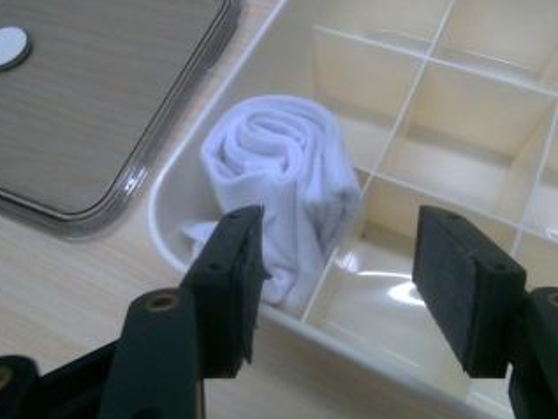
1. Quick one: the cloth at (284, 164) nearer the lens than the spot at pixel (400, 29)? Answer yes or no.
Yes.
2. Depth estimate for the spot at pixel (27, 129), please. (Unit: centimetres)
Estimated at 25.4cm.
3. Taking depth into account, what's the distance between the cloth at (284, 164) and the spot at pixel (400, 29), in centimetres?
Roughly 15.6cm.
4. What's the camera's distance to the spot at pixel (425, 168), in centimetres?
Close to 19.8cm.
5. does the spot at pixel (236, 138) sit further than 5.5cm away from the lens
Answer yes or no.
Yes.
